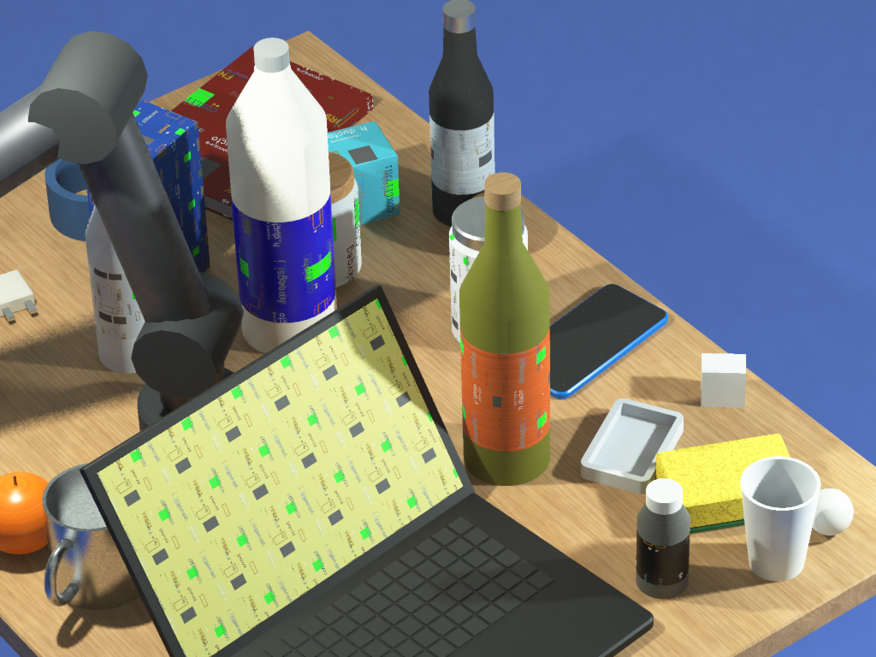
Question: For point (224,142) and point (422,577), which is farther from the camera? Answer in a sentence.
Answer: Point (224,142) is the farther one.

Question: need distance the cup at (778,515) to the bottle at (663,541)
Answer in a sentence.
Answer: That's roughly 0.3 ft.

Question: What depth would a depth sensor at the camera report for the bottle at (663,541)? Tell me briefly.
Answer: 9.3 ft or so.

